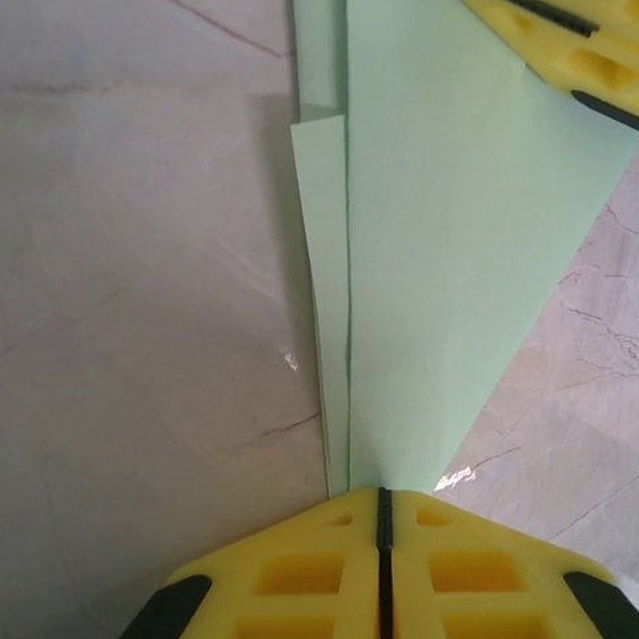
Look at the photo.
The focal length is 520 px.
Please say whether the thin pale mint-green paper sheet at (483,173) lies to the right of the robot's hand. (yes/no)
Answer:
yes
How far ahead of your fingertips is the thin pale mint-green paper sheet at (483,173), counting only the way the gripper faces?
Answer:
2.1 centimetres from the fingertips.
